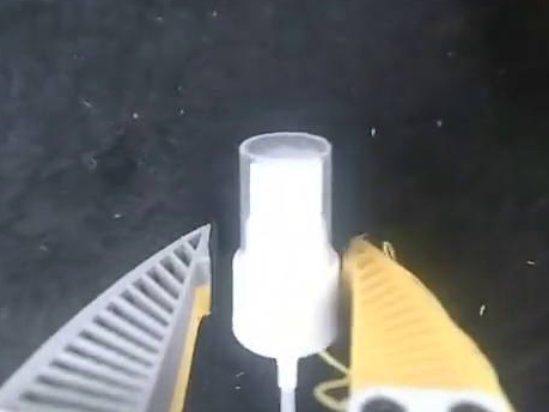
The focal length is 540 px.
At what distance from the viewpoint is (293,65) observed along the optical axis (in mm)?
117

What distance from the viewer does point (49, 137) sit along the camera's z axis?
12.2 cm

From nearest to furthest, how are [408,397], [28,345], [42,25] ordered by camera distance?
[408,397]
[42,25]
[28,345]

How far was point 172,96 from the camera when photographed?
0.12 metres

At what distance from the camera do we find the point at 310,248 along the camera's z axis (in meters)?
0.12

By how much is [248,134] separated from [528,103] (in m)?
0.06

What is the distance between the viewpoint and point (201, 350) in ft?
0.50

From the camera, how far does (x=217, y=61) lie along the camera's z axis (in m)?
0.12

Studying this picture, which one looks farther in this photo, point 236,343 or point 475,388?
point 236,343

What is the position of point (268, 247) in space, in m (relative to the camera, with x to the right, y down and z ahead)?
(-0.001, 0.009, 0.115)

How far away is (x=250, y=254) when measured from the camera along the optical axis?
0.385 ft

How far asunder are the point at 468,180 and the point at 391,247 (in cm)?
2.5

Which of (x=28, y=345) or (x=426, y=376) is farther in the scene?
(x=28, y=345)

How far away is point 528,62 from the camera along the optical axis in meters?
0.12

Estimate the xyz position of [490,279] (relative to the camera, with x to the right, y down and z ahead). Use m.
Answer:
(0.056, 0.019, 0.144)

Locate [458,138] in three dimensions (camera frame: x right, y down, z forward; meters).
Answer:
(0.043, -0.016, 0.126)

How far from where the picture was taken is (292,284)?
0.385 feet

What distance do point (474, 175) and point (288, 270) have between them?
0.05 meters

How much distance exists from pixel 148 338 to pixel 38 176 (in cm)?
5.4

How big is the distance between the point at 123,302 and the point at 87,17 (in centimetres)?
5.8

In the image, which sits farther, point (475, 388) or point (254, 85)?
point (254, 85)

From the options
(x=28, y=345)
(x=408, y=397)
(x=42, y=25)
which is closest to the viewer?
(x=408, y=397)
